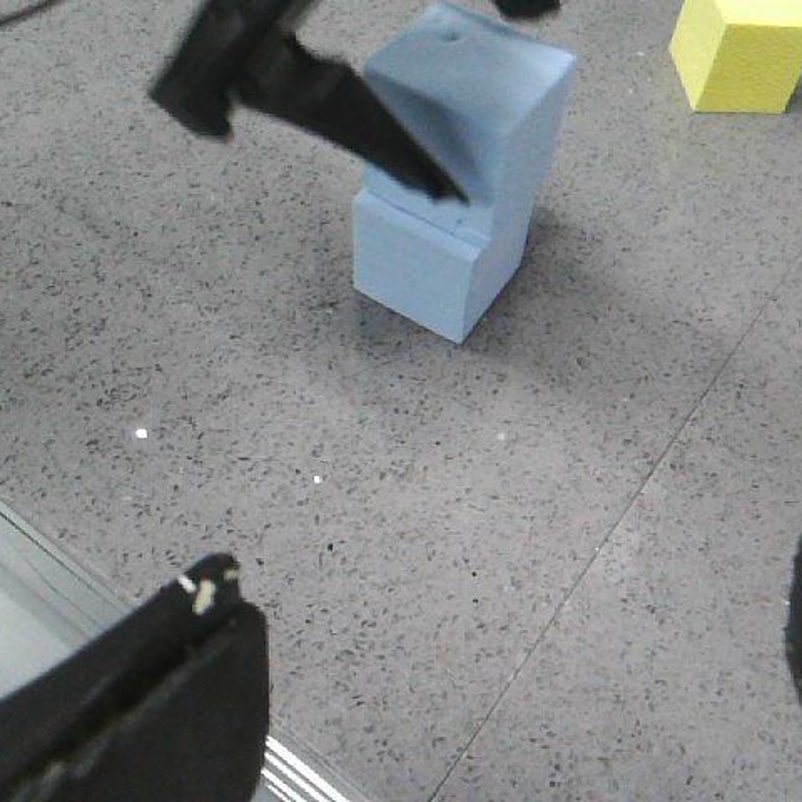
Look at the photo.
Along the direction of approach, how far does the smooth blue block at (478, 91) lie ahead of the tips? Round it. About 22 centimetres.
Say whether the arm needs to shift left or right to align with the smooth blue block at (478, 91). Left.
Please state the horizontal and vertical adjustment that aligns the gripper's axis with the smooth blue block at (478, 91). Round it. 1 centimetre to the left and 6 centimetres up.
